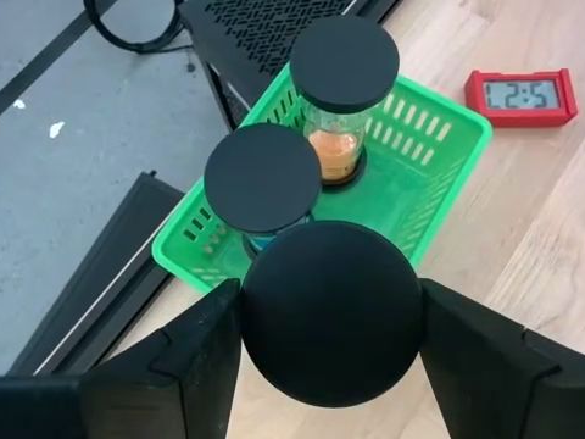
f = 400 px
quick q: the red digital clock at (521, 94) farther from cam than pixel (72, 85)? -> Nope.
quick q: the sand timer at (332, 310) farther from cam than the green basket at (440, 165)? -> Nope.
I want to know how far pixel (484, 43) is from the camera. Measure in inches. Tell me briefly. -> Pixel (484, 43) has a depth from the camera of 11.0 inches.
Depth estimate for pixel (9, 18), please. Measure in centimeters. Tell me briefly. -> From the viewpoint of this photo, pixel (9, 18) is 134.1 centimeters away.
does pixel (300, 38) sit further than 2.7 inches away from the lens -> Yep.
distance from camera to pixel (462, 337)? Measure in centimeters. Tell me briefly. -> The estimated depth of pixel (462, 337) from the camera is 7.9 centimeters.
